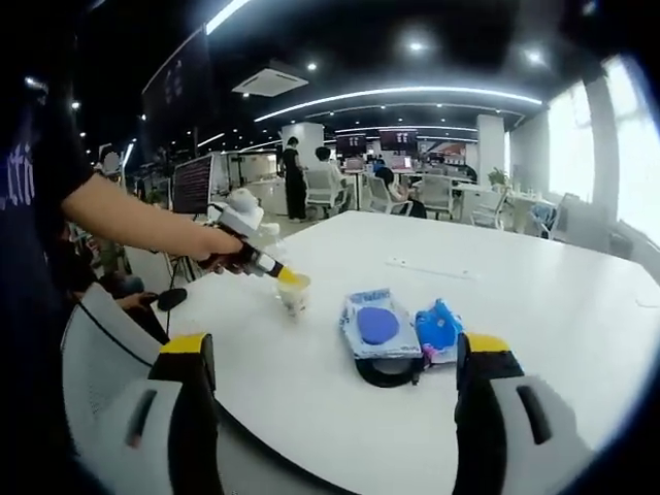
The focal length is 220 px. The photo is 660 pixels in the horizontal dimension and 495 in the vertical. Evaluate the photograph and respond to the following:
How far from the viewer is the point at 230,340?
0.360 metres

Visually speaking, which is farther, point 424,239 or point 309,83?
point 309,83

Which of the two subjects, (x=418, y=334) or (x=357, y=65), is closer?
(x=418, y=334)

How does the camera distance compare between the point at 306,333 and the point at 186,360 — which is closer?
the point at 186,360

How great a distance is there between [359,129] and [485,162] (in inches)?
139.55

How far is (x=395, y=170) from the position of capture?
325.5cm

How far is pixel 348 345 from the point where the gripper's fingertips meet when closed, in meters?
0.263

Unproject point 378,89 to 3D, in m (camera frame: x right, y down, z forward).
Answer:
(0.880, -3.018, 3.454)

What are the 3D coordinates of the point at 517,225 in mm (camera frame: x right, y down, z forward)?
(2390, -222, 2096)

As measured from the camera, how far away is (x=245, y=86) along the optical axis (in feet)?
8.324

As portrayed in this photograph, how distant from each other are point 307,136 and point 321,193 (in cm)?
329.5

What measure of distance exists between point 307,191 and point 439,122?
4.437m

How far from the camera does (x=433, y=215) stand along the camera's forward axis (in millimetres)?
3023

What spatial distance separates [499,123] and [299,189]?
5199 mm

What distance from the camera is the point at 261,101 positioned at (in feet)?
12.641

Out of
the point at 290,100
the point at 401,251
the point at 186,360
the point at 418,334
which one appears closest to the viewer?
the point at 186,360

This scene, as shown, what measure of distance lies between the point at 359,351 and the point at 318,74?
13.263 feet

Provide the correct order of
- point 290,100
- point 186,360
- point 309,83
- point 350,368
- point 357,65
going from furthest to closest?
1. point 290,100
2. point 309,83
3. point 357,65
4. point 350,368
5. point 186,360

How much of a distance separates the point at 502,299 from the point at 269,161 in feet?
19.789

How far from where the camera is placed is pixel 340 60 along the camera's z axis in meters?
2.459

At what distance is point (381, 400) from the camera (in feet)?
0.798

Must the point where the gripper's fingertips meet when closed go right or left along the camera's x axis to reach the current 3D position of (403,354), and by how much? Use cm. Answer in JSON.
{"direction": "right", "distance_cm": 9.1}

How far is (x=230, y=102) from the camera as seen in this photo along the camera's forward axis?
3480 millimetres

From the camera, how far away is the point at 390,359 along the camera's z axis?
30.0cm

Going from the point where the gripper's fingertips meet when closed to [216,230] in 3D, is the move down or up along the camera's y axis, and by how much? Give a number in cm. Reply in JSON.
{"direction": "up", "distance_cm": 7.4}

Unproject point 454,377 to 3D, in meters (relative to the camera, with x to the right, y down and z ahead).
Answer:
(0.189, 0.214, 0.255)

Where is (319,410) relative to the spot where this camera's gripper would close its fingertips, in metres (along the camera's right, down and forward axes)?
(-0.032, 0.176, 0.105)
